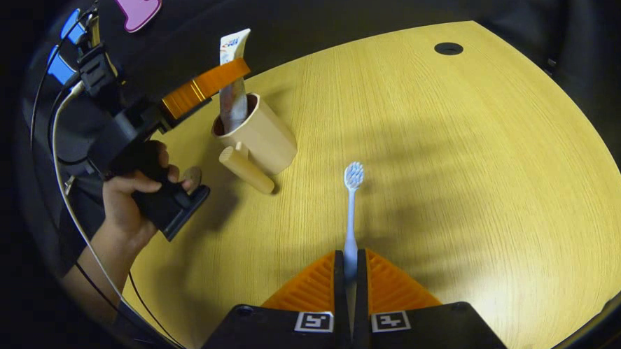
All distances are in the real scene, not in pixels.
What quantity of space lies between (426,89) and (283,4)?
333mm

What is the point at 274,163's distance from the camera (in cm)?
31.2

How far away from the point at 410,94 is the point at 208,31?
0.438 meters

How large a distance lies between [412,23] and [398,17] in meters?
0.040

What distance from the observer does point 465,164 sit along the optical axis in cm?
21.2

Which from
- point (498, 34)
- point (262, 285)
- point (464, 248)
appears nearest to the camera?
point (464, 248)

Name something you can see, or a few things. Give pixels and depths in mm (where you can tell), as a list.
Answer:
- cup [259,138]: 274 mm
- toothbrush [352,211]

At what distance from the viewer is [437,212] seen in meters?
0.205

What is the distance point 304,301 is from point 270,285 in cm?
19.0

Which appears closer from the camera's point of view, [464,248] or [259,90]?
[464,248]

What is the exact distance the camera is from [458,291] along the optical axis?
15.7 centimetres

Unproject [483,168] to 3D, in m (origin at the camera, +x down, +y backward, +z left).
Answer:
(-0.002, -0.198, -0.192)

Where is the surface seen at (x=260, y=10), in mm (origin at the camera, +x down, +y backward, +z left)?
(-358, -326, 118)

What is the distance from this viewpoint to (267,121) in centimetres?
27.4

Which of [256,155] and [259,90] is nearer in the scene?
[256,155]

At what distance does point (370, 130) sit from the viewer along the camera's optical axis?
29.3cm

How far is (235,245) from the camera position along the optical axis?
302 millimetres

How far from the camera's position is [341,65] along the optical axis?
40.4cm
